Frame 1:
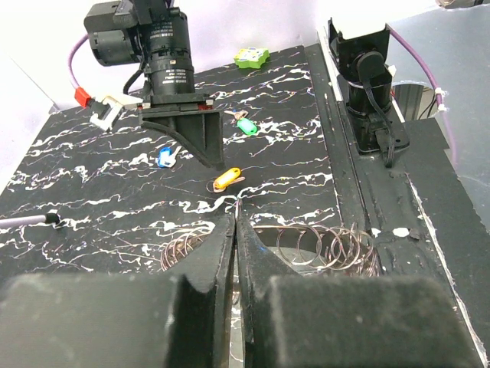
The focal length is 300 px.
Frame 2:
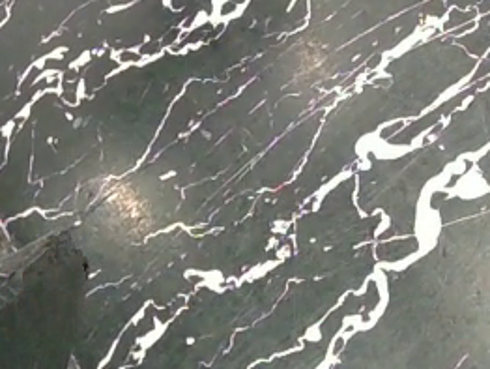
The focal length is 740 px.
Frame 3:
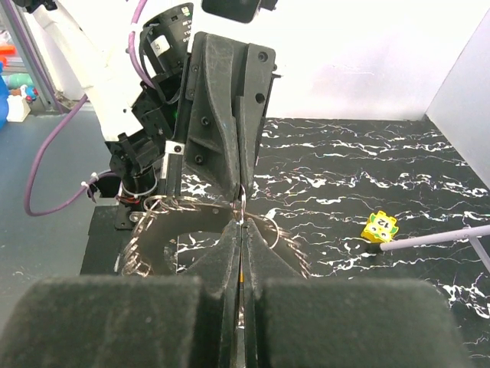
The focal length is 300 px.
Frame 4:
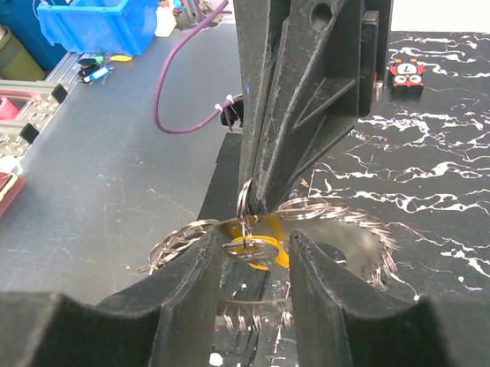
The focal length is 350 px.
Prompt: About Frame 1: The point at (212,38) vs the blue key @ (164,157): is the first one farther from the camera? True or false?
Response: true

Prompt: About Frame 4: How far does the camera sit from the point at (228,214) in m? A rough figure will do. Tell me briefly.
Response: 0.50 meters.

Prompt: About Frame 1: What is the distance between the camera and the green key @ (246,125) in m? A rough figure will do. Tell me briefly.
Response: Looks like 0.55 meters.

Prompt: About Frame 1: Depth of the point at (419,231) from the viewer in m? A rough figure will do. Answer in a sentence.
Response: That's 0.36 meters.

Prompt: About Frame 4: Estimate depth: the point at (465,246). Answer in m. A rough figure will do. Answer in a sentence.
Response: That's 0.41 meters.

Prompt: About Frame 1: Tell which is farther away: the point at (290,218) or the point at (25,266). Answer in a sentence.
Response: It would be the point at (25,266).

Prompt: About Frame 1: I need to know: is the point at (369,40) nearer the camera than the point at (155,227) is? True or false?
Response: true

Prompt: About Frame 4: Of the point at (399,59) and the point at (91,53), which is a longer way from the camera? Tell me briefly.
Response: Looks like the point at (91,53).

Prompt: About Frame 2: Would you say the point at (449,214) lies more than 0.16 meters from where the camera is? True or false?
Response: true

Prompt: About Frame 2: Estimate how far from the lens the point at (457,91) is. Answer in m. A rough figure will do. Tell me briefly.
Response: Around 0.35 meters.

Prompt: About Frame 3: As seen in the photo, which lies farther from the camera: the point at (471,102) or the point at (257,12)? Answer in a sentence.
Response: The more distant is the point at (471,102).

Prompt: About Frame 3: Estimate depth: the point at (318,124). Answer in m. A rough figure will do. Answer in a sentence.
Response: I'd say 0.80 meters.

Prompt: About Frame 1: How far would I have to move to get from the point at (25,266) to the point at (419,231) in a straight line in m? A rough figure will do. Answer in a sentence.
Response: I get 0.61 meters.

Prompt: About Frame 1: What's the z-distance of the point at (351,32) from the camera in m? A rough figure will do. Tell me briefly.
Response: Estimated at 0.37 meters.

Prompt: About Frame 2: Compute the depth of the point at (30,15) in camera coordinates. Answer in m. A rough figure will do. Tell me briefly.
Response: 0.46 meters from the camera.

